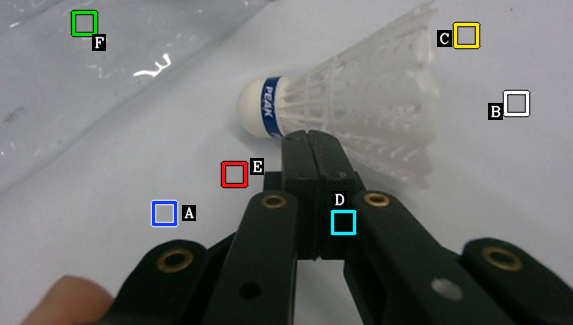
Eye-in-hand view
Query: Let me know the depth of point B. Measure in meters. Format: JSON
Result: {"answer_m": 0.141}
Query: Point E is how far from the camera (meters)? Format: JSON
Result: {"answer_m": 0.132}
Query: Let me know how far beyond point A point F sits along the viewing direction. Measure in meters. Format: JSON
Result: {"answer_m": 0.053}
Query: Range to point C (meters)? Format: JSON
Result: {"answer_m": 0.162}
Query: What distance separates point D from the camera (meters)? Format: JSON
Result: {"answer_m": 0.082}
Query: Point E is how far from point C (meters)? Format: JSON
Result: {"answer_m": 0.148}
